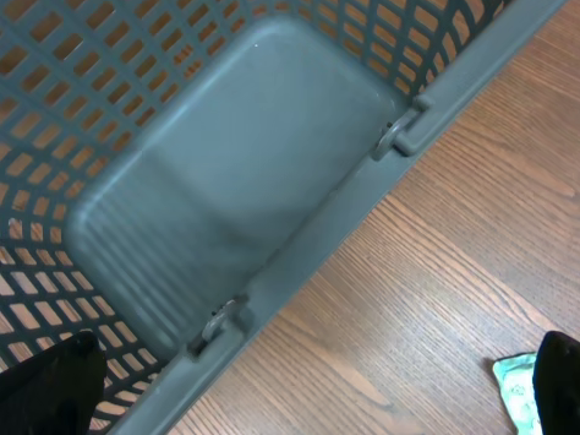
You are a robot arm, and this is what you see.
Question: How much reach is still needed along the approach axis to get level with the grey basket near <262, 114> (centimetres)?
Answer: I'd say 37.8 centimetres.

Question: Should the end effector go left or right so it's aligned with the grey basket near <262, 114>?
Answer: My answer: left.

